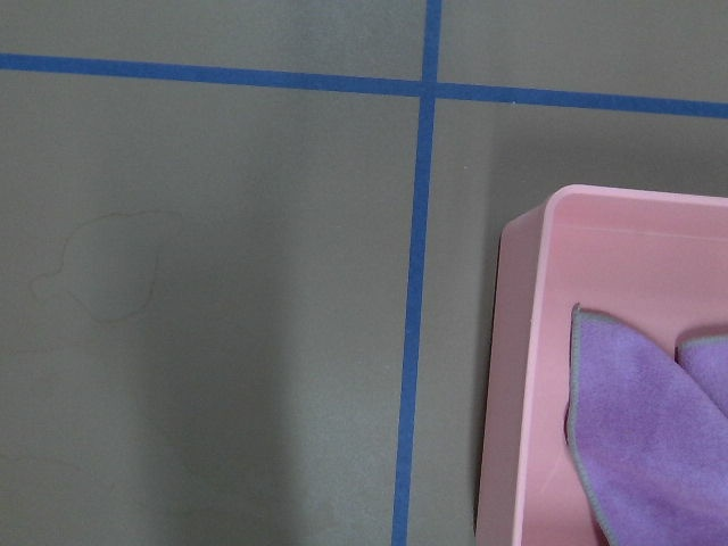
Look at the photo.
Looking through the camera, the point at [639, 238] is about 34 cm away.
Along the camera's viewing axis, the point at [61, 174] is 34 cm out.
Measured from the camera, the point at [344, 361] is 34 cm away.
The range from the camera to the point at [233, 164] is 34 cm.
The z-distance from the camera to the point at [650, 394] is 32 cm.
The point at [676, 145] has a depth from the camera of 34 cm.
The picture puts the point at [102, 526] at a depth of 35 cm.
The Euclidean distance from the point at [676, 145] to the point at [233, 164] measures 29 cm.
